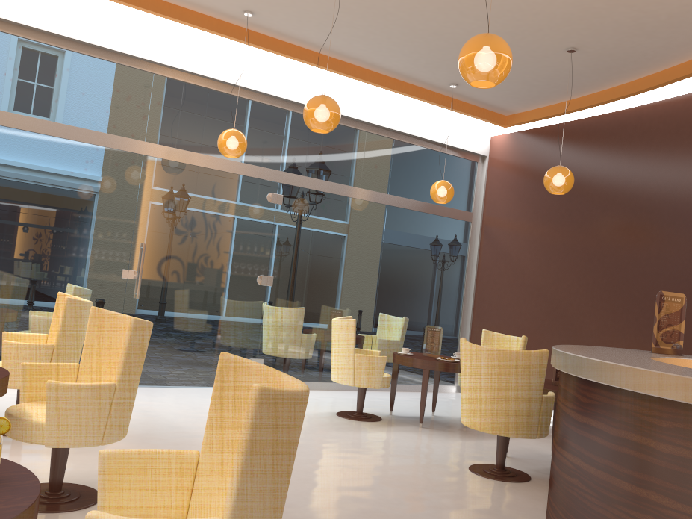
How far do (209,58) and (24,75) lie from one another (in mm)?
1922

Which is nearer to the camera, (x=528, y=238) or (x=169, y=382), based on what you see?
(x=169, y=382)

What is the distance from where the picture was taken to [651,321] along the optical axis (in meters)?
7.15

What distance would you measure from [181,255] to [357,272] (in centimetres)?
237

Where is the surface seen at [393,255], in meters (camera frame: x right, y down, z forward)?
(0.65, -0.06, 8.99)

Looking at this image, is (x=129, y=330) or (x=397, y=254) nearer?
(x=129, y=330)

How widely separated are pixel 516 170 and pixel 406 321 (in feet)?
8.60

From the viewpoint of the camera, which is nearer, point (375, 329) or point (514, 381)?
point (514, 381)

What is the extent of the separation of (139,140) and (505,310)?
5249 mm

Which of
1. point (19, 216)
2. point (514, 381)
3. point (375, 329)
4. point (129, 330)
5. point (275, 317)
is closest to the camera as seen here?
point (129, 330)

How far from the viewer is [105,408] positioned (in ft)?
11.1

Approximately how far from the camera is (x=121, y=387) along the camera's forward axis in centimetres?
346

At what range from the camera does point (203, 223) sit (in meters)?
7.54

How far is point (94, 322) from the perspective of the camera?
156 inches

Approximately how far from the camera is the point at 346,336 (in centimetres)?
662

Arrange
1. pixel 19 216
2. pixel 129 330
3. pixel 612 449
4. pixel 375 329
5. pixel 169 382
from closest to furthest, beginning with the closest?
pixel 612 449 → pixel 129 330 → pixel 19 216 → pixel 169 382 → pixel 375 329

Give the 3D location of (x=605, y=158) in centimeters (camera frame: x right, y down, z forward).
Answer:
(315, -122, 800)

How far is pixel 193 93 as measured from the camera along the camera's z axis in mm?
7453

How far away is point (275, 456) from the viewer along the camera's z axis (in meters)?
1.74

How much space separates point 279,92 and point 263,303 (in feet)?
8.30

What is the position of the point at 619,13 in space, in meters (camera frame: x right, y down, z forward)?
(2.43, -2.19, 5.84)

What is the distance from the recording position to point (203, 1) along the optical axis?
6.62 meters

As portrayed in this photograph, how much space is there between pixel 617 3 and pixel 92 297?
5756 millimetres
